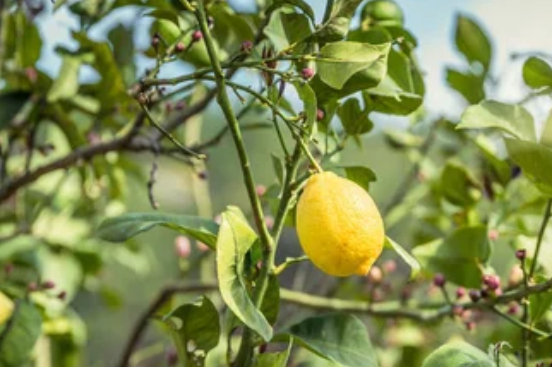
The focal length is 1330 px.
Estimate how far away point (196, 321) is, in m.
0.988
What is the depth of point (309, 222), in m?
0.961
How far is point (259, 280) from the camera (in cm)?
97.4
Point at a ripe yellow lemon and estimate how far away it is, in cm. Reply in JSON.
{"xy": [338, 225], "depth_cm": 95.7}
